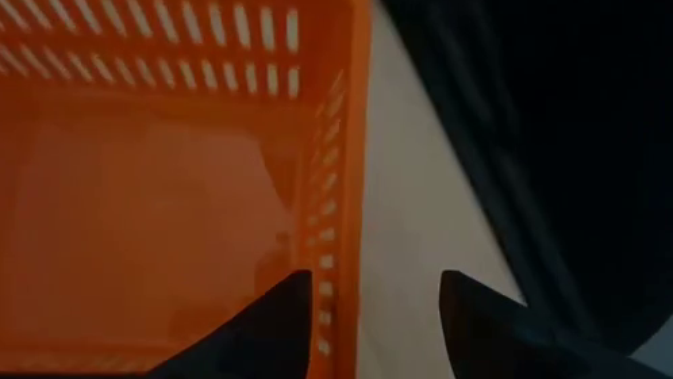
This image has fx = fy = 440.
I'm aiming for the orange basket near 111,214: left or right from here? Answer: Left.
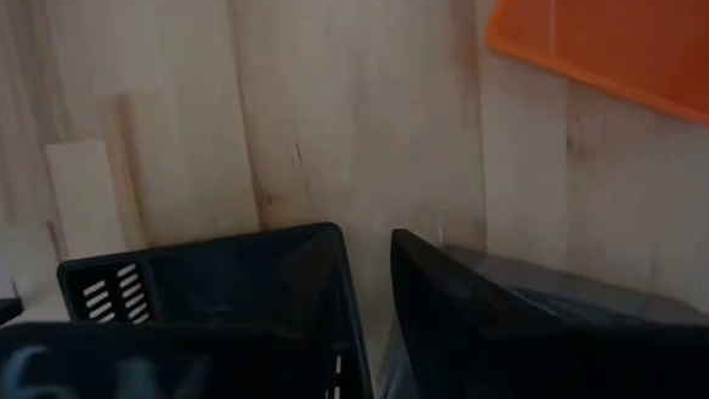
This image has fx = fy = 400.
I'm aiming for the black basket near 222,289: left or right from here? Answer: Left.
